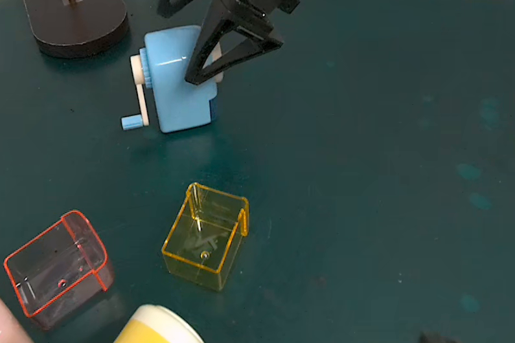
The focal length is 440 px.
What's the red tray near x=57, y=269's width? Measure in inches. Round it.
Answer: I'd estimate 3 in.
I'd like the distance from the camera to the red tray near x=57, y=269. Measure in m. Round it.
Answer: Looks like 0.32 m.
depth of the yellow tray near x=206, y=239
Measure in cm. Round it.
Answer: 33 cm from the camera.
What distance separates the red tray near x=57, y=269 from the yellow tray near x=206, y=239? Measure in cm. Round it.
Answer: Looks like 11 cm.
